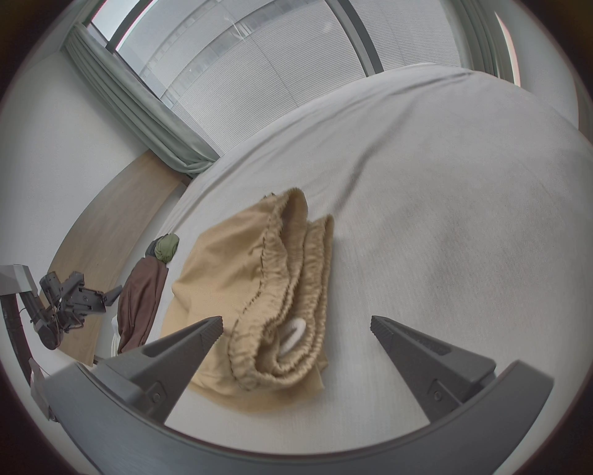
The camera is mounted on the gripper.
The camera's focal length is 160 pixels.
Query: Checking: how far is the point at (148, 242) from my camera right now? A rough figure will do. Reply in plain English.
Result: The z-distance from the camera to the point at (148, 242) is 82 centimetres.
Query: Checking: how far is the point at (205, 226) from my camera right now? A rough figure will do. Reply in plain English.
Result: The z-distance from the camera to the point at (205, 226) is 38 centimetres.
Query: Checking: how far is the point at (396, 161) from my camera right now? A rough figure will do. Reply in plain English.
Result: The z-distance from the camera to the point at (396, 161) is 17 centimetres.
